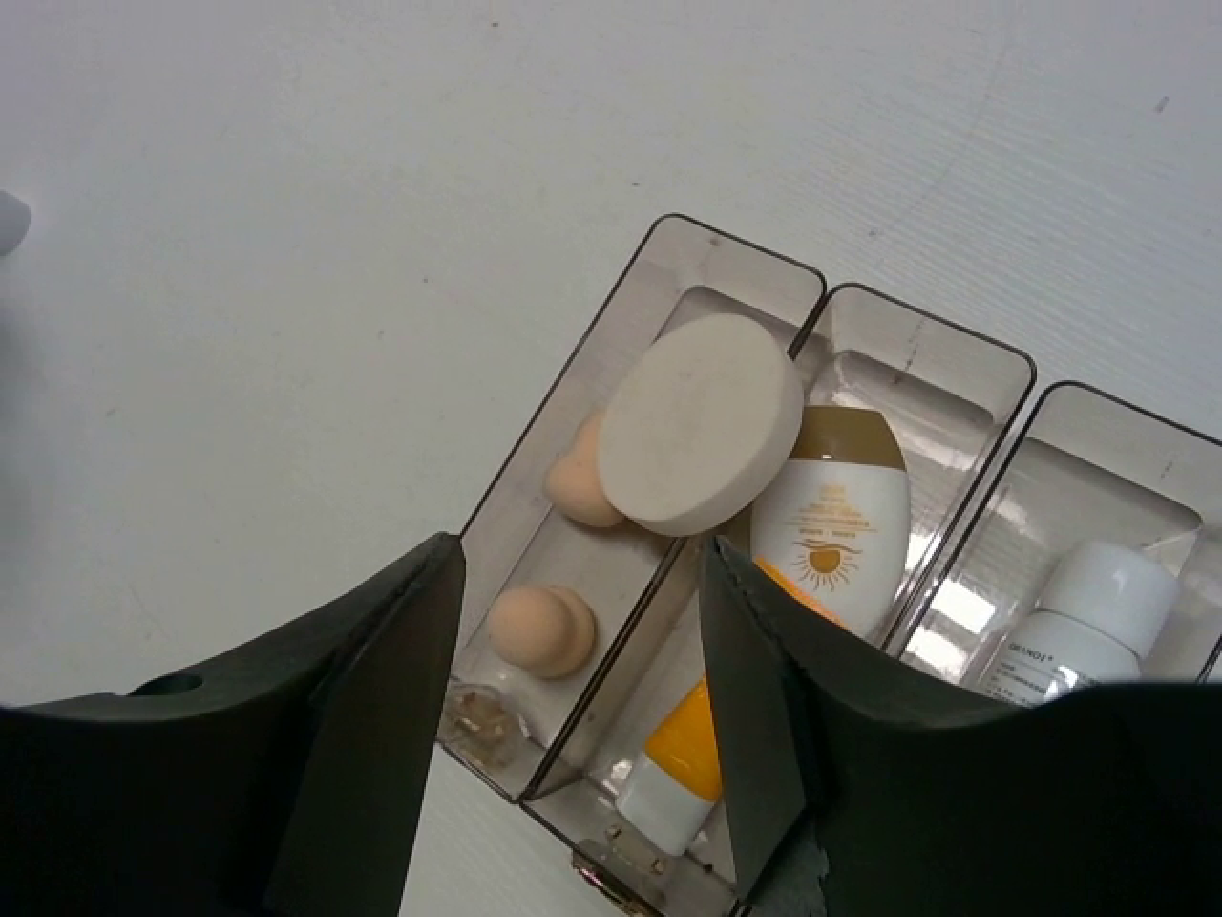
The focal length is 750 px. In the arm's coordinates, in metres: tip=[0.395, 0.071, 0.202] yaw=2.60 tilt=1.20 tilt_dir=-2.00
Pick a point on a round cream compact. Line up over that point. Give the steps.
Round cream compact: at (701, 421)
Spot straight below the gripper: (710, 633)
Error right in the image ≈ 0.009 m
Error up in the image ≈ 0.070 m
Image right, in the arm's axes = (cos(yaw), sin(yaw)) = (cos(2.60), sin(2.60)) = (-0.857, 0.516)
Image up, in the arm's axes = (-sin(yaw), cos(yaw)) = (-0.516, -0.857)
Move = error right × image right + error up × image up = 0.009 × (-0.857, 0.516) + 0.070 × (-0.516, -0.857) = (-0.044, -0.055) m
Goal = tip + move = (0.395, 0.071) + (-0.044, -0.055) = (0.351, 0.016) m
Distance to move = √((-0.044)² + (-0.055)²) = 0.070 m
Lined up before moving (within 0.02 m)? 0.070 ≥ 0.02, so no
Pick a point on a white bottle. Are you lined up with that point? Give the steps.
White bottle: at (1100, 612)
Spot straight below the gripper: (710, 633)
Error right in the image ≈ 0.138 m
Error up in the image ≈ 0.002 m
Image right, in the arm's axes = (cos(yaw), sin(yaw)) = (cos(2.60), sin(2.60)) = (-0.857, 0.516)
Image up, in the arm's axes = (-sin(yaw), cos(yaw)) = (-0.516, -0.857)
Move = error right × image right + error up × image up = 0.138 × (-0.857, 0.516) + 0.002 × (-0.516, -0.857) = (-0.119, 0.069) m
Goal = tip + move = (0.395, 0.071) + (-0.119, 0.069) = (0.276, 0.140) m
Distance to move = √((-0.119)² + 0.069²) = 0.138 m
Lined up (within 0.02 m)? 0.138 ≥ 0.02, so no
